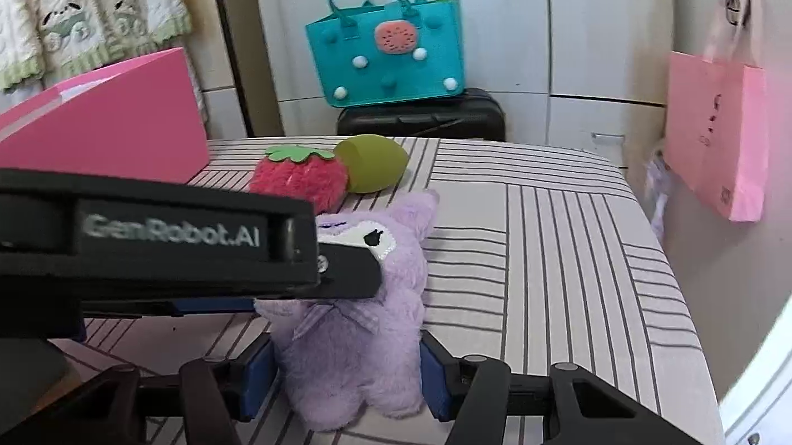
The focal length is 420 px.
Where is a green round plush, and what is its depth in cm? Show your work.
Pixel: (374, 160)
Edge pixels: (365, 134), (383, 188)
Size in the image = sqrt((383 - 365)^2 + (188 - 134)^2) = 57 px
Real size ≈ 3.8 cm
Depth = focal length * real size / size in the image = 420 * 3.8 / 57 = 28.0 cm
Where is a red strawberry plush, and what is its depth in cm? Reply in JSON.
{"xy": [291, 170], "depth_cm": 24.7}
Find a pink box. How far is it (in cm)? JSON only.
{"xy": [127, 118], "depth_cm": 25.7}
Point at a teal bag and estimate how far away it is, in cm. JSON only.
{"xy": [399, 50], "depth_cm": 72.4}
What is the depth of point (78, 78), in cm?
34.8
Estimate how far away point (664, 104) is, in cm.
77.5
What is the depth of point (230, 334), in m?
0.188
